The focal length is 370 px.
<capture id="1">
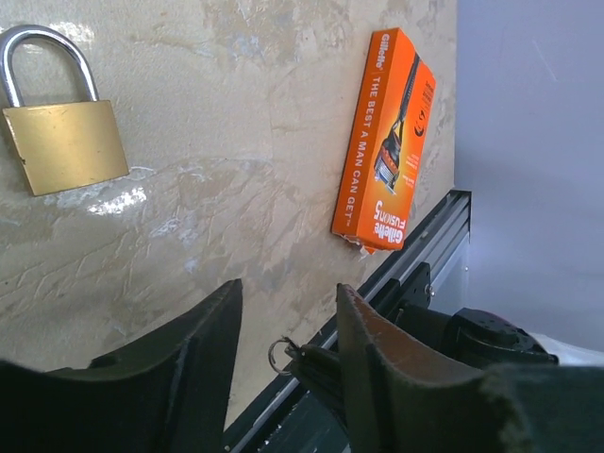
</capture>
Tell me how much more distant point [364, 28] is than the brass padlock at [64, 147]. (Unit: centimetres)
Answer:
16.6 cm
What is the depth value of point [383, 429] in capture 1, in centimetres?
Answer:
5.7 cm
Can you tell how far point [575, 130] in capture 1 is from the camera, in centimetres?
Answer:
47.6 cm
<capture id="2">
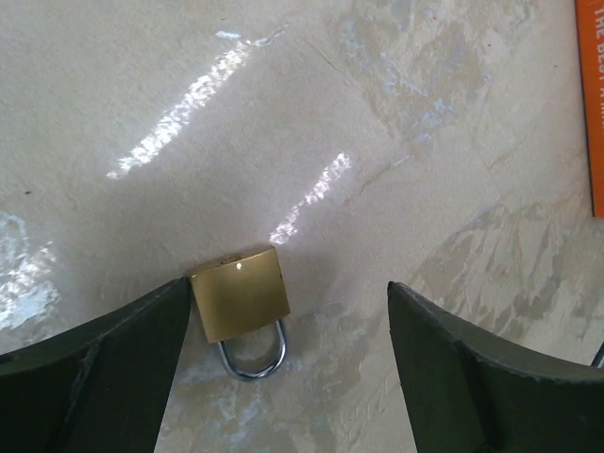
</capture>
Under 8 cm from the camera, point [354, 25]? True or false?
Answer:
false
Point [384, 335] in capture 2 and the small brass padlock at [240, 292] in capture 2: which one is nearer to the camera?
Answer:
the small brass padlock at [240, 292] in capture 2
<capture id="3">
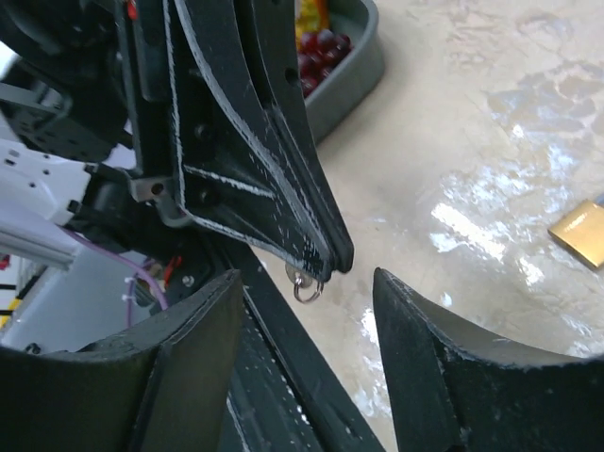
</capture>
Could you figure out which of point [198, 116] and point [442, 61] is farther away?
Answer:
point [442, 61]
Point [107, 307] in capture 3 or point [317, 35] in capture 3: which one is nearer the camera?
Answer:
point [317, 35] in capture 3
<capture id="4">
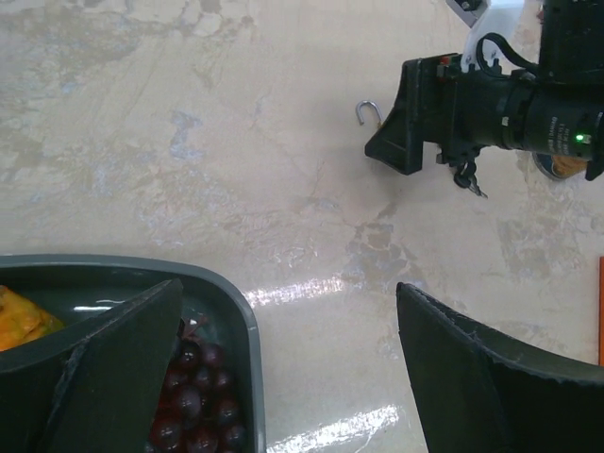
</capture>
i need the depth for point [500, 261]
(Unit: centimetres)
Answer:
45.5 cm
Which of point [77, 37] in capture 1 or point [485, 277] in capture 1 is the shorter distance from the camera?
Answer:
point [77, 37] in capture 1
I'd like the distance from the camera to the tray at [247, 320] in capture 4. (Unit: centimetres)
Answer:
27.7 cm
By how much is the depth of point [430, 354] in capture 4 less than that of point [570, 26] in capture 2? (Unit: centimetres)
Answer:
11.9 cm
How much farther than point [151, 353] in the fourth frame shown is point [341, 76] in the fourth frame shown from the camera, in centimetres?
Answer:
35.1 cm
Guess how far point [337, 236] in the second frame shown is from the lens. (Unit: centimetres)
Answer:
17.8 cm
